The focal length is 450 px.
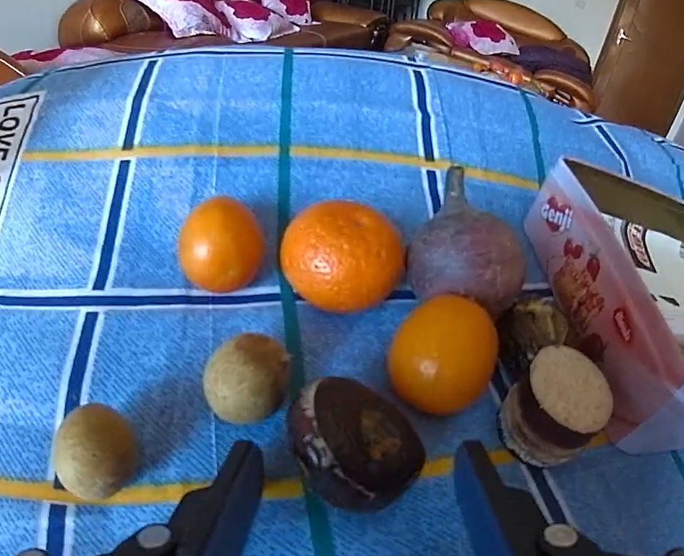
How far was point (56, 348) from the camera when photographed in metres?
0.135

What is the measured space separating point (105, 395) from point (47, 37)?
2375mm

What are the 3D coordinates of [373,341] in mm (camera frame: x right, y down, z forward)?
(12, 23, 162)

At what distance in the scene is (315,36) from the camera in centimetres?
227.1

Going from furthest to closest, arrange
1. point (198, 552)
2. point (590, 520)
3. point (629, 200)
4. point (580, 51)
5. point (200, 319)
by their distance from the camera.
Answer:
1. point (580, 51)
2. point (629, 200)
3. point (200, 319)
4. point (590, 520)
5. point (198, 552)

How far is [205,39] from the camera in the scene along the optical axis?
1637mm

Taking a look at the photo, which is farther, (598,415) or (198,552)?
(598,415)

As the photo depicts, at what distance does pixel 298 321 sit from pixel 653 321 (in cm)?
13.1

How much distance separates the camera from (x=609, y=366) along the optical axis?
0.149 meters

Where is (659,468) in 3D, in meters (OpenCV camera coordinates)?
(0.129, 0.073, 0.133)

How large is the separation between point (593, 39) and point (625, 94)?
58.4 cm

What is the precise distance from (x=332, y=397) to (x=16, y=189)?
182 millimetres

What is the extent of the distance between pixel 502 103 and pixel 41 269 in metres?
0.269

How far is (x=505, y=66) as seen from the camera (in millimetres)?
2602

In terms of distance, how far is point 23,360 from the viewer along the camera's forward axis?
12.7cm

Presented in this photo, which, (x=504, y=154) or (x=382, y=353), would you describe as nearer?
(x=382, y=353)

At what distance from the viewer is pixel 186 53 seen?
224 mm

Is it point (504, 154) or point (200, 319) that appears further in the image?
point (504, 154)

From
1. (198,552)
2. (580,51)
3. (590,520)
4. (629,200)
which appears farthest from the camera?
(580,51)

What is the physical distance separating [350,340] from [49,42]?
2.396 metres

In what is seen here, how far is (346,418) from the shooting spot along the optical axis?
0.104 metres

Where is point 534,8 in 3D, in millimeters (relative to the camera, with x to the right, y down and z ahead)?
(1622, -2428, 3085)

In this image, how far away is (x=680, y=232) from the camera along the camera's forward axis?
252 mm
